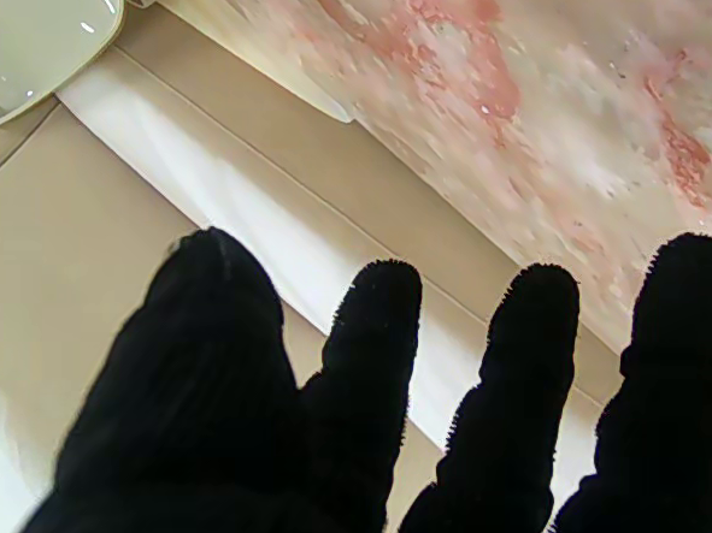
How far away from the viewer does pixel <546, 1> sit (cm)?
Pixel <546, 1> sits about 24 centimeters away.
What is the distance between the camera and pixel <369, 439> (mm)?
Somewhere near 115 millimeters.
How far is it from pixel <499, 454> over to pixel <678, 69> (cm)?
Straight line: 16 centimeters.
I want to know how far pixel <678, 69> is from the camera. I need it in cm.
21 centimeters.
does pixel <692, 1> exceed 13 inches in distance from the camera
No.
